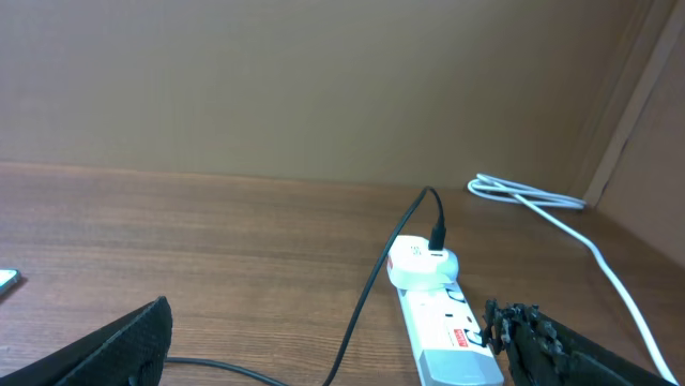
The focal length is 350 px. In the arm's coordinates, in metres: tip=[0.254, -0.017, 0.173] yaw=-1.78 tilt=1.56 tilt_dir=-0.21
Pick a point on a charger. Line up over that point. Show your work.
Charger: pixel (422, 265)
Where the gripper would land: below the picture
Error right in the picture: about 0.095 m
Error up in the picture: about 0.213 m
Picture right, in the arm's axes = (cos(yaw), sin(yaw)) = (cos(-1.78), sin(-1.78)) = (-0.208, -0.978)
Picture up, in the arm's axes = (-sin(yaw), cos(yaw)) = (0.978, -0.208)
Move = error right * picture right + error up * picture up = 0.095 * (-0.208, -0.978) + 0.213 * (0.978, -0.208) = (0.189, -0.137) m
Target = tip + move = (0.254, -0.017) + (0.189, -0.137) = (0.443, -0.154) m
Length of the move = sqrt(0.189^2 + (-0.137)^2) = 0.233 m
Lined up before moving (within 0.02 m)? 0.233 >= 0.02, so no
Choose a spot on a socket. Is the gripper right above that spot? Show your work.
Socket: pixel (445, 324)
Where the gripper would land: below the picture
Error right in the picture: about 0.112 m
Error up in the picture: about 0.163 m
Picture right, in the arm's axes = (cos(yaw), sin(yaw)) = (cos(-1.78), sin(-1.78)) = (-0.208, -0.978)
Picture up, in the arm's axes = (-sin(yaw), cos(yaw)) = (0.978, -0.208)
Move = error right * picture right + error up * picture up = 0.112 * (-0.208, -0.978) + 0.163 * (0.978, -0.208) = (0.136, -0.143) m
Target = tip + move = (0.254, -0.017) + (0.136, -0.143) = (0.390, -0.160) m
Length of the move = sqrt(0.136^2 + (-0.143)^2) = 0.197 m
Lined up (within 0.02 m)? 0.197 >= 0.02, so no
